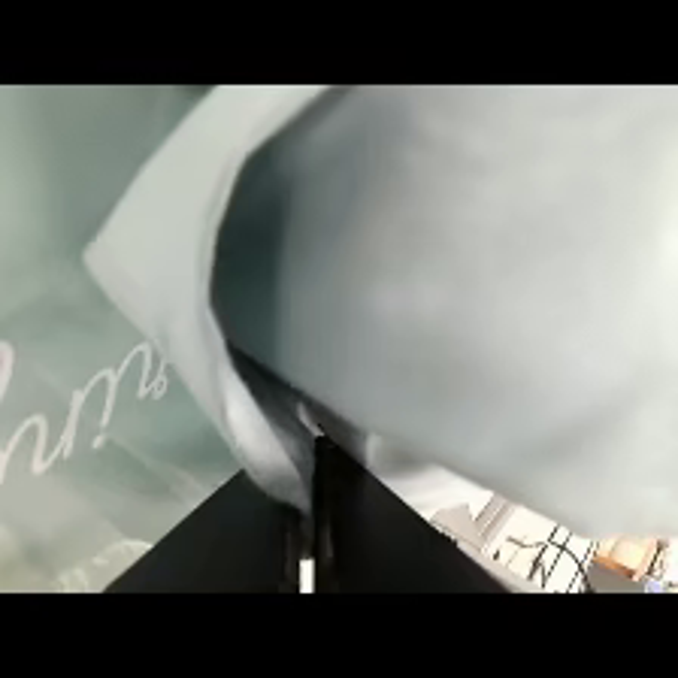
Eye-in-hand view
- Which is closer to where the photo was taken from, point column 116, row 319 or point column 49, row 198?
- Going with point column 49, row 198.
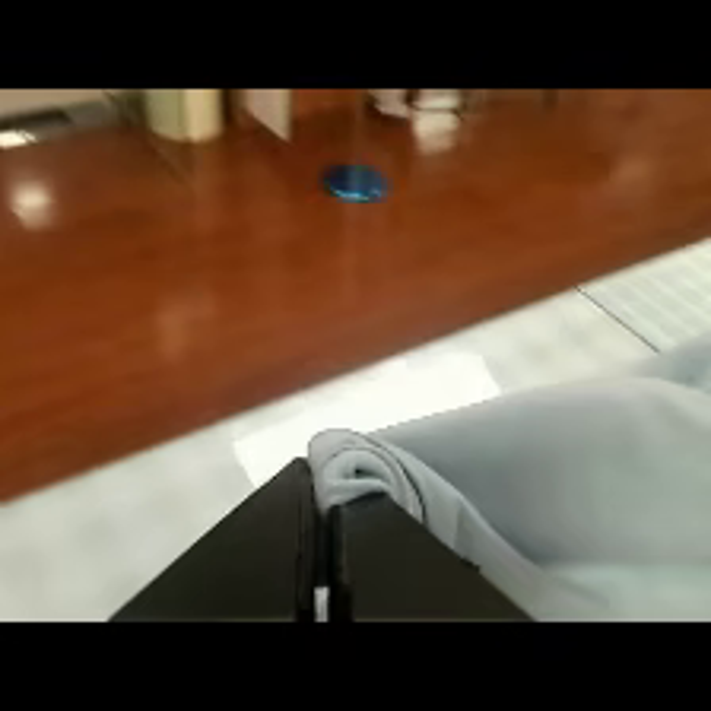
- Which is closer to where the photo was taken from, point column 52, row 417 or point column 144, row 290?
- Going with point column 52, row 417.
